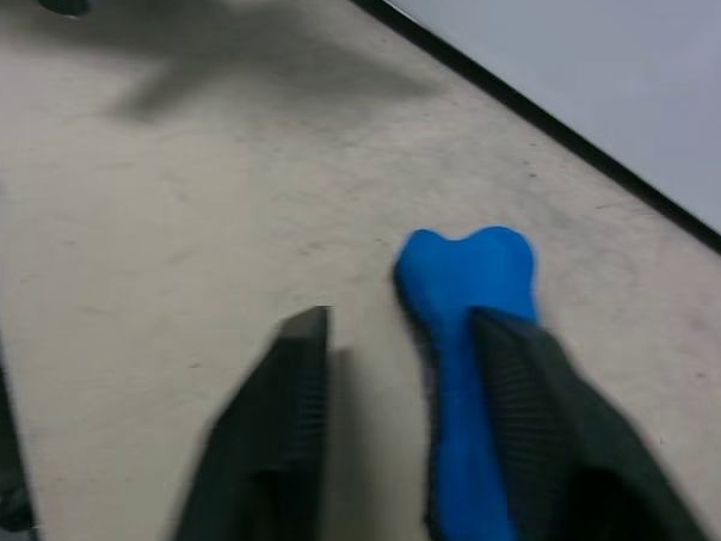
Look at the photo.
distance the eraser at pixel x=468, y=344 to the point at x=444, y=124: 10 cm
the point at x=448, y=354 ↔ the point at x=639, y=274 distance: 9 cm
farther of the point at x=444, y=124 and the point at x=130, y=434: the point at x=444, y=124
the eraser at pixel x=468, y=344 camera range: 10 cm
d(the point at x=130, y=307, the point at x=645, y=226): 16 cm
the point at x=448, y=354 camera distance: 10 cm
